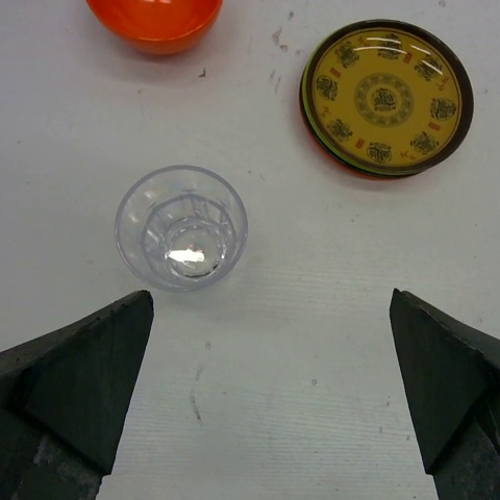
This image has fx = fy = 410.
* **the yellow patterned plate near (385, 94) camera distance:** 371 mm
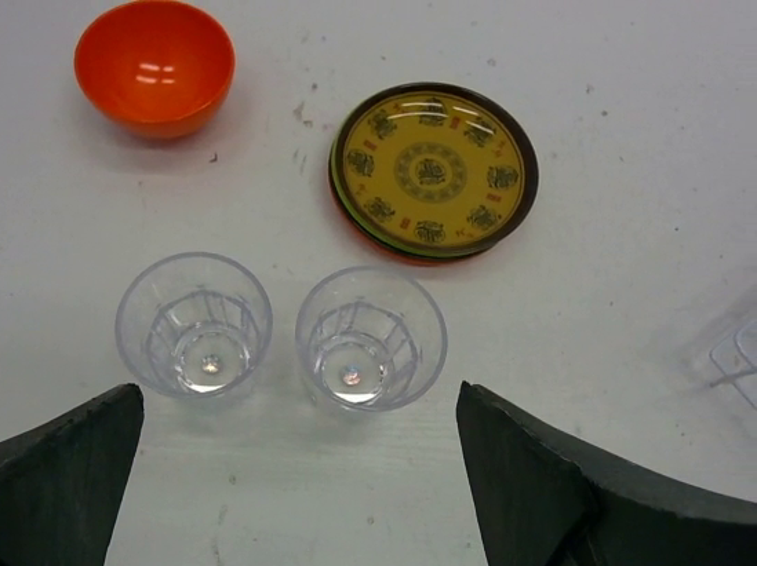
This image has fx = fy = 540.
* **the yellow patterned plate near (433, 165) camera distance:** 412 mm
